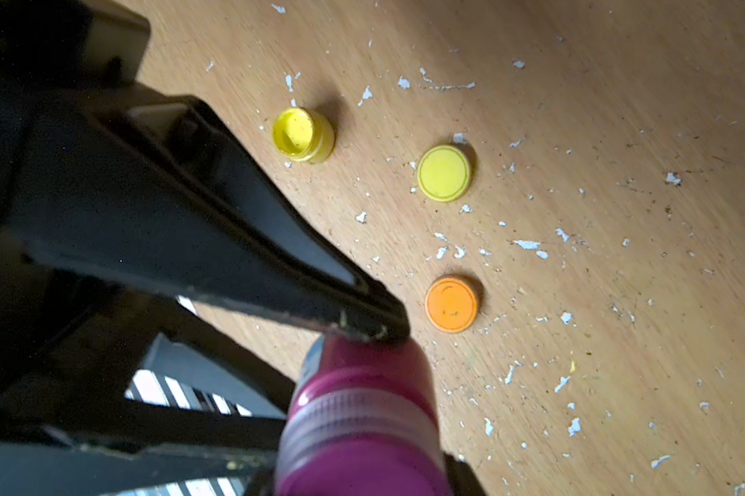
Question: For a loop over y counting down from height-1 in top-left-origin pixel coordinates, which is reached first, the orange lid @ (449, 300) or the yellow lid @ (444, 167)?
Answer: the orange lid

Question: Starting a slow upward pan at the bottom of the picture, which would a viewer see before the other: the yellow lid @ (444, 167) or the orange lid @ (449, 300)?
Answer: the orange lid

